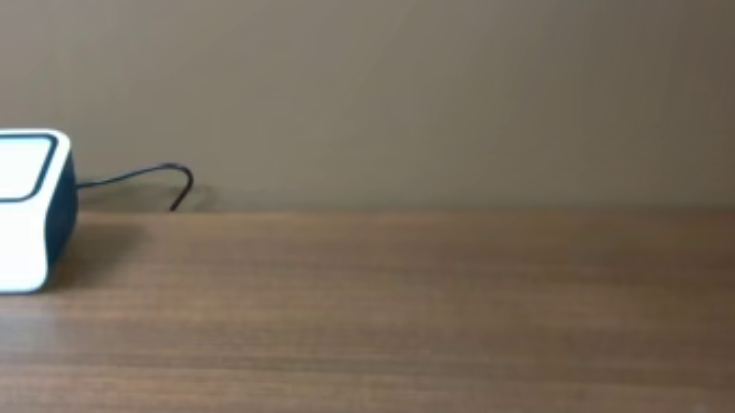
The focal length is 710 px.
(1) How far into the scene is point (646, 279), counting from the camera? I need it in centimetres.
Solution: 53.7 cm
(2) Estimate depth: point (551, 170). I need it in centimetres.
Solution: 64.8 cm
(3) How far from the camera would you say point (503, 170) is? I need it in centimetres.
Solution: 64.4 cm
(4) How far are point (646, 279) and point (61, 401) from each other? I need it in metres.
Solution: 0.410 m
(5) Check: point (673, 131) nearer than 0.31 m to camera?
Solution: no
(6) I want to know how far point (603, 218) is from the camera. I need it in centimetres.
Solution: 63.2 cm
